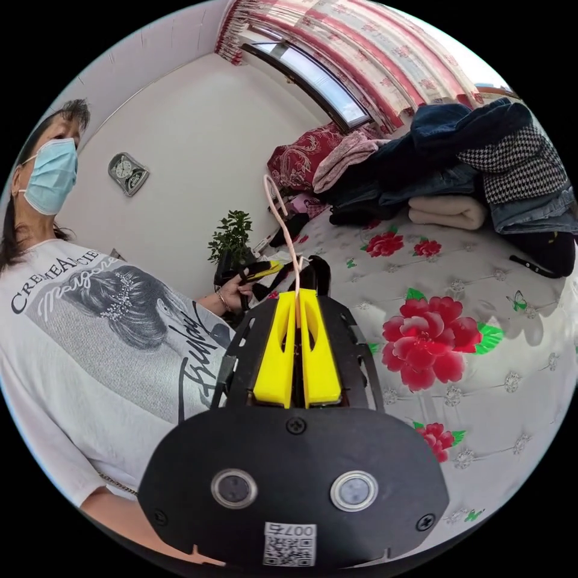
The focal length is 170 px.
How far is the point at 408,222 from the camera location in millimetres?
534

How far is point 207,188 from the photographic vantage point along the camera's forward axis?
1.333 m

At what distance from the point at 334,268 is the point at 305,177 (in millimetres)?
960

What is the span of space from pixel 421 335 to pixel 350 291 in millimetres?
270

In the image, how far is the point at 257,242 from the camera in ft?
5.505

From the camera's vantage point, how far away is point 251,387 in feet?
0.203

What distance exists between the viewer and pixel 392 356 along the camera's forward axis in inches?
12.25

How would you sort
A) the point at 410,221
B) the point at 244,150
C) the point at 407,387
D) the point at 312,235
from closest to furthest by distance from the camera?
the point at 407,387
the point at 410,221
the point at 312,235
the point at 244,150

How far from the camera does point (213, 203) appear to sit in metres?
1.403

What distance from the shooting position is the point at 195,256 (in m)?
1.490

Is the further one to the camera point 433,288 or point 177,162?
point 177,162

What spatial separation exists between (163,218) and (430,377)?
2024mm

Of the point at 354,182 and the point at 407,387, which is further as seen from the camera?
the point at 354,182

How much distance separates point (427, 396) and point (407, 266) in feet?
1.185

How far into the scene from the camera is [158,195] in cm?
117.0

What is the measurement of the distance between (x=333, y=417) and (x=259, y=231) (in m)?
1.779

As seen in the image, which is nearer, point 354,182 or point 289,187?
point 354,182

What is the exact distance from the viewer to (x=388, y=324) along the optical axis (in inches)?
14.41

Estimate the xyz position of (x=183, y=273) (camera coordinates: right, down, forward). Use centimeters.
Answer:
(-106.5, -22.7, 148.6)

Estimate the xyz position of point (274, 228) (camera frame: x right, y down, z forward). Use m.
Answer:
(-0.167, -0.706, 1.691)

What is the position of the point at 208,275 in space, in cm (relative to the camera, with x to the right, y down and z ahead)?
(-82.1, -20.5, 158.4)

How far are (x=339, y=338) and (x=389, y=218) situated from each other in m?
0.769

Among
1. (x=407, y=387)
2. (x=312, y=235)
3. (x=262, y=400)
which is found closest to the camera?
(x=262, y=400)
